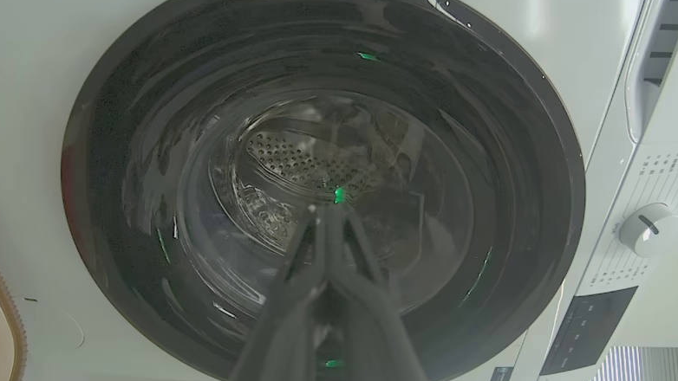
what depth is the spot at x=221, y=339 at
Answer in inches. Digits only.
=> 19.9
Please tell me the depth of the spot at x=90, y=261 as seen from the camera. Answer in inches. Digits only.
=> 17.7
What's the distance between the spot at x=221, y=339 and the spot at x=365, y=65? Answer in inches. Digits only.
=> 14.2
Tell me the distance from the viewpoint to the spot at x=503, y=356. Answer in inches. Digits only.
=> 22.5
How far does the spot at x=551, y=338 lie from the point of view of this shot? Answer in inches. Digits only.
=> 22.1
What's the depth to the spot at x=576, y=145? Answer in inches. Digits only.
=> 14.6
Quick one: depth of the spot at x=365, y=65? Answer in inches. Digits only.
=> 13.7
